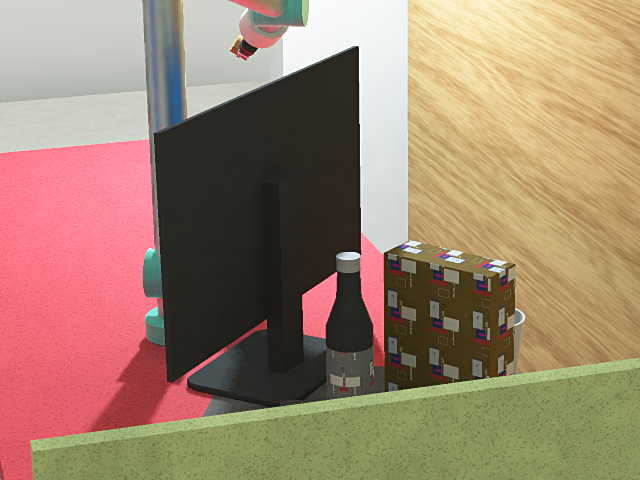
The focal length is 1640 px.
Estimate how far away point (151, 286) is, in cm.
233.3
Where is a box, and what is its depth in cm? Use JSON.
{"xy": [446, 317], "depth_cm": 207.9}
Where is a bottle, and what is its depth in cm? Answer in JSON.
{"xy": [349, 335], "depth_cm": 201.9}
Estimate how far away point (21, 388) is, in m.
2.225
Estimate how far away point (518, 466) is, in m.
1.384
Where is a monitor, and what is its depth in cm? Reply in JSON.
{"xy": [258, 229], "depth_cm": 216.2}
